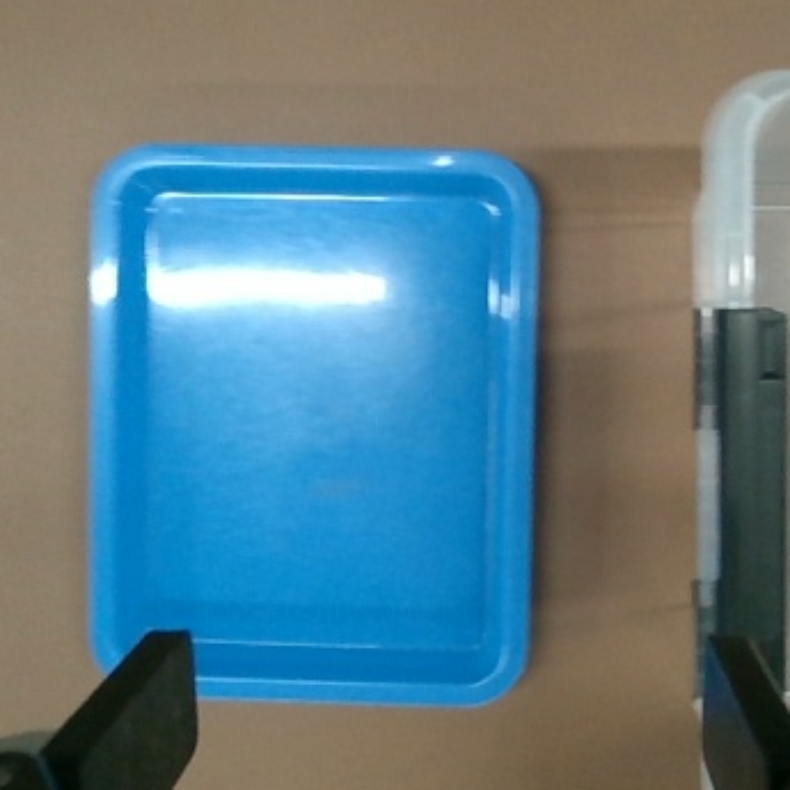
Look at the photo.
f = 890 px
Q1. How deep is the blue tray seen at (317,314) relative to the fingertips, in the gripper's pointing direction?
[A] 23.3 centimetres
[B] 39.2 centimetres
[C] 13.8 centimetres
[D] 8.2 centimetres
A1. B

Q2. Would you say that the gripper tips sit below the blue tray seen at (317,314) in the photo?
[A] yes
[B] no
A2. A

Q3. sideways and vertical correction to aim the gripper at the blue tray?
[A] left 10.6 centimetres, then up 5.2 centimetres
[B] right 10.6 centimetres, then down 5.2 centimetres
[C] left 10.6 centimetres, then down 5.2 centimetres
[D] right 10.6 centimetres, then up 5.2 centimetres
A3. A

